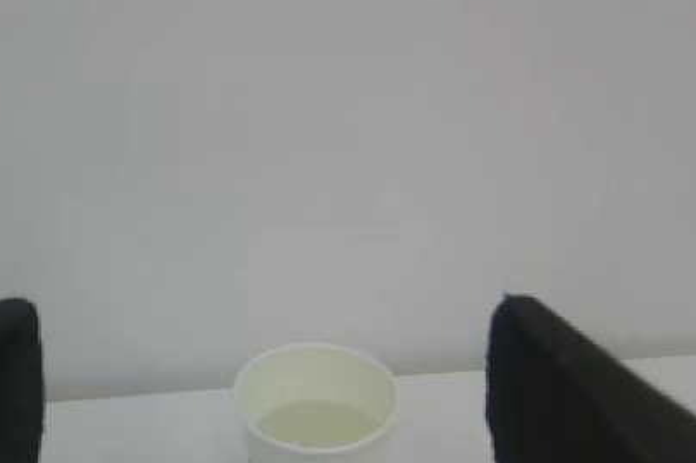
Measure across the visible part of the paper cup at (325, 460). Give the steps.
Actual span ≈ 6.7 cm
Endpoints: (247, 460), (386, 460)
Apparent span = 386 − 247 = 139 px
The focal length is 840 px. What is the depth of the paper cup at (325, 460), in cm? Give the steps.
Depth = focal length × actual span / apparent span = 840 × 6.7 / 139 = 40.5 cm
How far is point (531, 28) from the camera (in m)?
0.55
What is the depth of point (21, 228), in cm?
59.8
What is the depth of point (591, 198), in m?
0.61
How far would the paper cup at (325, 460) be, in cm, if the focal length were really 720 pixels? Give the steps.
Depth = focal length × actual span / apparent span = 720 × 6.7 / 139 = 34.7 cm
